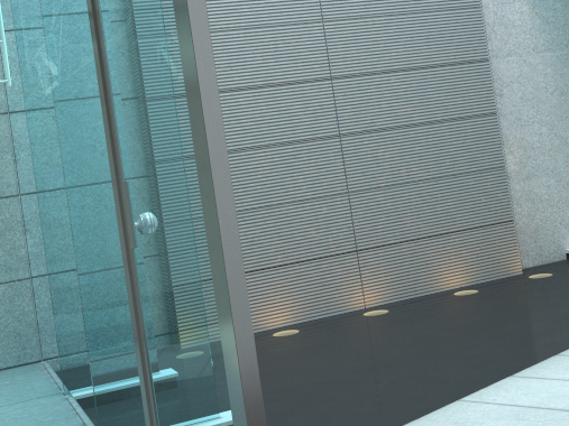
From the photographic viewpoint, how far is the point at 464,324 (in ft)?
14.8

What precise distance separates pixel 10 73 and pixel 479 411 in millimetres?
2630

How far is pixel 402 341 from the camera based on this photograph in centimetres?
435

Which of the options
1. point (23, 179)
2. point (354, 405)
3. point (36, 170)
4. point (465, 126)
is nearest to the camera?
point (354, 405)

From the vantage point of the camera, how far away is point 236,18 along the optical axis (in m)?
5.10

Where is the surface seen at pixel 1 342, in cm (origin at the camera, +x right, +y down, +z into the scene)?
(-134, 61, 492)

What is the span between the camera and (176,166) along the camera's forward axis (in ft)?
5.48

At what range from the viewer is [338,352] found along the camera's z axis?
4.34 metres

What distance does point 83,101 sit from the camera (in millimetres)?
2557

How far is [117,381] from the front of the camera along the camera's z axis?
2685 mm

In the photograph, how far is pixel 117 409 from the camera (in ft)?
9.05

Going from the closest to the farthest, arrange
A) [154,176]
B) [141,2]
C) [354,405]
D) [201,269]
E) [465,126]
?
[201,269], [141,2], [154,176], [354,405], [465,126]

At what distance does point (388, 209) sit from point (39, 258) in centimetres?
194

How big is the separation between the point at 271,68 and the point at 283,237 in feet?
2.88

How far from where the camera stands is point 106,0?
2050 mm

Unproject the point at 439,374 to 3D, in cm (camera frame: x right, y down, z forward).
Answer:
(56, 58, 365)

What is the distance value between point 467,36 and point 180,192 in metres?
4.16

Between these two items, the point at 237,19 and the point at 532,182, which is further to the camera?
the point at 532,182

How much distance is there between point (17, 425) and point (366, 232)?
2.23m

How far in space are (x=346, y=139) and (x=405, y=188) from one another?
0.44m

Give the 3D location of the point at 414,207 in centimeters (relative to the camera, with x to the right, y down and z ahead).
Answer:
(71, -3, 544)

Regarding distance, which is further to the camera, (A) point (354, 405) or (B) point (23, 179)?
(B) point (23, 179)

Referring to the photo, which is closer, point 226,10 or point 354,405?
point 354,405
